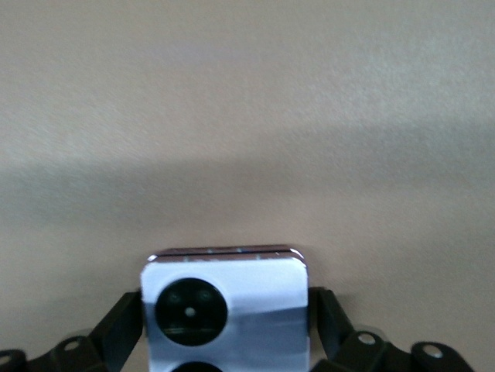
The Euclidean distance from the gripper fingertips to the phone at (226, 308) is 0.041 m.
